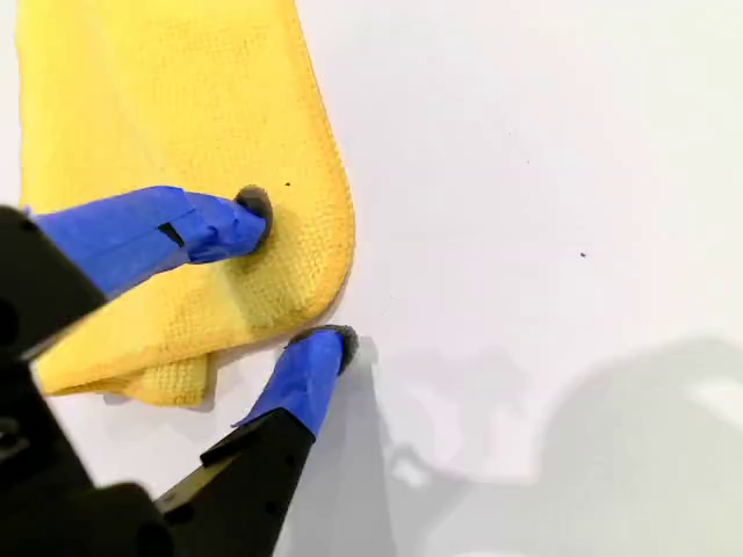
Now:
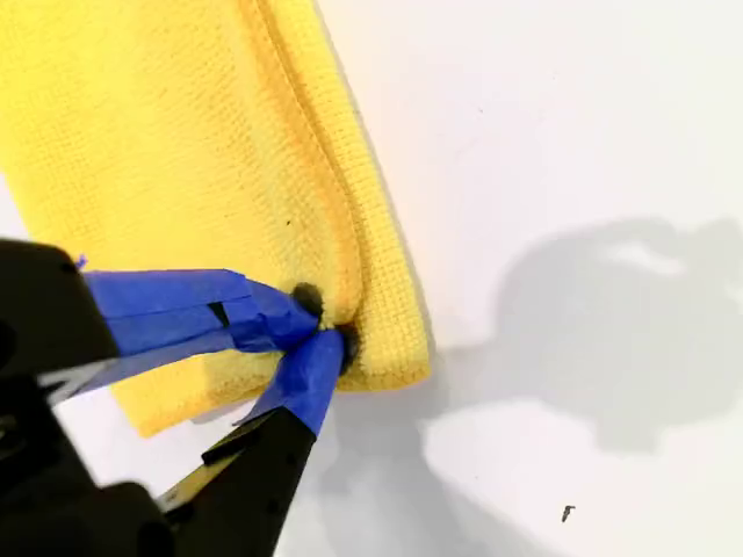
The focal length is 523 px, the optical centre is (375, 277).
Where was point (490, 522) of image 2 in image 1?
out of view
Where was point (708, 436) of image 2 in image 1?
out of view
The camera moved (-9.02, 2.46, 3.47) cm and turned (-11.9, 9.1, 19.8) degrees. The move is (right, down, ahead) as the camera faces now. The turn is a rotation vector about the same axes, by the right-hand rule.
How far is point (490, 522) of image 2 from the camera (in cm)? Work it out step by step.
In image 1: out of view, so can't triangulate
Depth by eye ≈ 14.5 cm
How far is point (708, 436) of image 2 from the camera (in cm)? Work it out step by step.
In image 1: out of view, so can't triangulate
Depth by eye ≈ 12.4 cm
